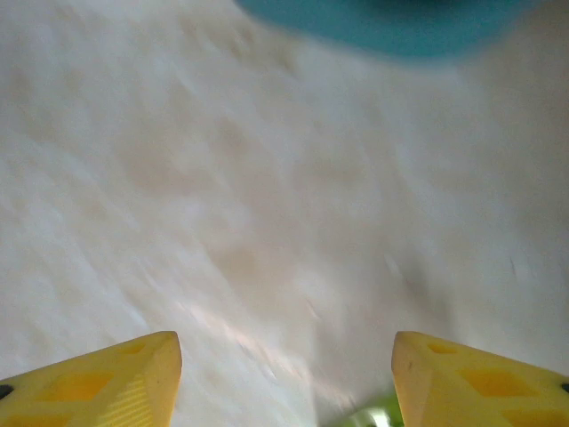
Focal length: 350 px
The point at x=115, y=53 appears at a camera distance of 21.1 cm.
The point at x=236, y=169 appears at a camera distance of 18.5 cm.
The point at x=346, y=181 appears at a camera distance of 16.8 cm.
